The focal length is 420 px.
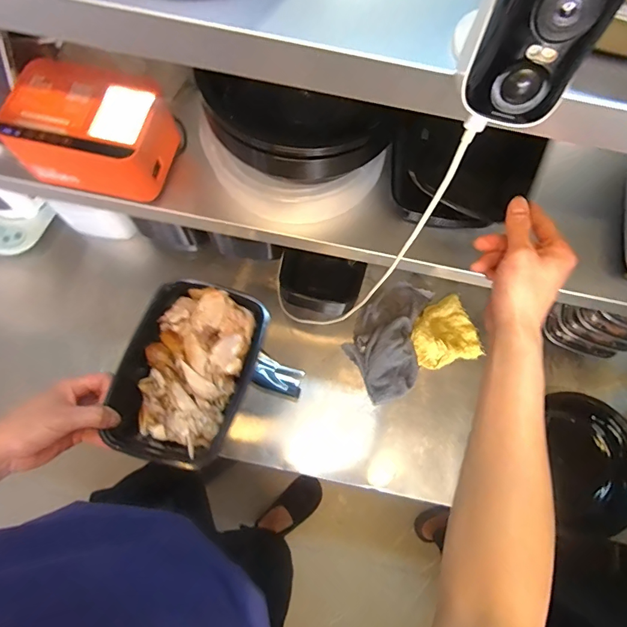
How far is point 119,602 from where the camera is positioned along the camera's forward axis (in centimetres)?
32.4

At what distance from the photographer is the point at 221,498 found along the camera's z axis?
4.563ft

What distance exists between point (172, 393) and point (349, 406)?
14.76 inches

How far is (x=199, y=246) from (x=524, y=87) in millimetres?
695

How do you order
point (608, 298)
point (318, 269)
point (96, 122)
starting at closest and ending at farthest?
point (96, 122) → point (608, 298) → point (318, 269)

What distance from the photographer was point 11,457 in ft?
1.350

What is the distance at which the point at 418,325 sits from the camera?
777 mm

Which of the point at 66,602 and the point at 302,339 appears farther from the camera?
the point at 302,339

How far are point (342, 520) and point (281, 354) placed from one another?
0.811 meters

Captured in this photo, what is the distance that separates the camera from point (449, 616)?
32.0cm

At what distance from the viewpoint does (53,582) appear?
31.0 cm

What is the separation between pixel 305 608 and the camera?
51.23 inches

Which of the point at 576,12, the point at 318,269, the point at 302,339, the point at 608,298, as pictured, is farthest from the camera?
the point at 302,339

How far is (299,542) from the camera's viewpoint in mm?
1362

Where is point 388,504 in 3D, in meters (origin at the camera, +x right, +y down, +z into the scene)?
(0.237, 0.603, 1.323)

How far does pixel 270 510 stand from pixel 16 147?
1.214 m

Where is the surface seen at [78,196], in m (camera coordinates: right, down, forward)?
(-0.307, -0.154, 0.548)

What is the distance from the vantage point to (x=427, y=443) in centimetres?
74.3

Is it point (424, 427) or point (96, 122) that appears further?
point (424, 427)

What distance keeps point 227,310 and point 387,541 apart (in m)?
1.117

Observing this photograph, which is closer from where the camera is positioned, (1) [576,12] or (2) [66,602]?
(1) [576,12]

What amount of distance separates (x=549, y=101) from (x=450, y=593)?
34.9 centimetres

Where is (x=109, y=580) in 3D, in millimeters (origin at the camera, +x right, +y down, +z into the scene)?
(-167, 218, 341)
